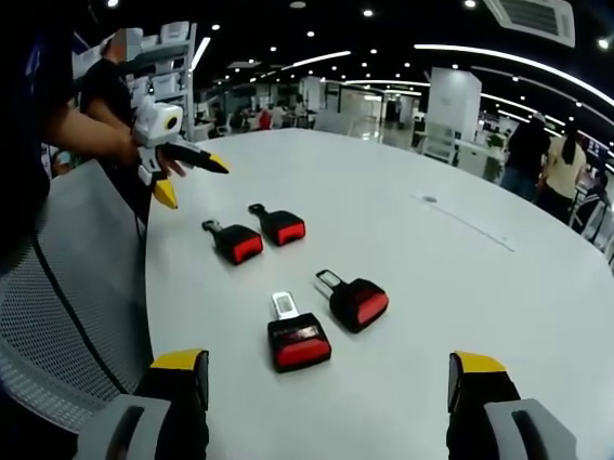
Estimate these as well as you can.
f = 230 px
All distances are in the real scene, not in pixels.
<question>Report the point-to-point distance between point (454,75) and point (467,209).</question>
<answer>About 510.4 centimeters</answer>
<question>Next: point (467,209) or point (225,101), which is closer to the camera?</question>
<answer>Point (467,209)</answer>
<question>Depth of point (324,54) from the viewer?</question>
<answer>About 493.1 centimeters</answer>
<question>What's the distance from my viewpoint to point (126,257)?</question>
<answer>About 30.4 centimeters</answer>
